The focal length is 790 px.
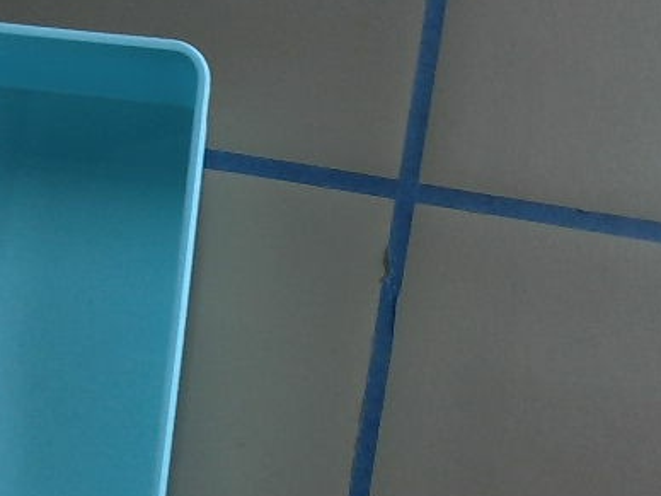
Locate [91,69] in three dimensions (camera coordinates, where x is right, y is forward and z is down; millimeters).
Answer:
(-106, 339, -79)

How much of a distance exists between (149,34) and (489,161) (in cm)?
18.7

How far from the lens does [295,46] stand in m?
0.40

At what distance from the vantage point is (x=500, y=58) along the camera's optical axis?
40.7 centimetres

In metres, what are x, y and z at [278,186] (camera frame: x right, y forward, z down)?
(-0.027, 0.401, -0.031)

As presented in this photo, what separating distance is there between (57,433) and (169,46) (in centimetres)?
21.2

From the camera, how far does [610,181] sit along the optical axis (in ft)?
1.35

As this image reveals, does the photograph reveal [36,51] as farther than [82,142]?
No

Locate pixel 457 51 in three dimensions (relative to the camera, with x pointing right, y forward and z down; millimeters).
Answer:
(65, 406, -101)

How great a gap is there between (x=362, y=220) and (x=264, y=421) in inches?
4.45

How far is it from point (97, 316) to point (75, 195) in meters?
0.06

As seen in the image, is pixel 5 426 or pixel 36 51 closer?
pixel 36 51

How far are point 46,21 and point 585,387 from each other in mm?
332

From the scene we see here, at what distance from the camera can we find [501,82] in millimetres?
408

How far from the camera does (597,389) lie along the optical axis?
416 mm

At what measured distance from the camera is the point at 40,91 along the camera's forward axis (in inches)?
15.23

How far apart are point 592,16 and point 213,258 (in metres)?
0.23

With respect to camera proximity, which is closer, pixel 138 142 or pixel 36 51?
pixel 36 51

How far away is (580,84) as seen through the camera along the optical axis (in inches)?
16.16

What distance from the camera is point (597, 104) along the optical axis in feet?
1.35

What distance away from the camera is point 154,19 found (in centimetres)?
39.4
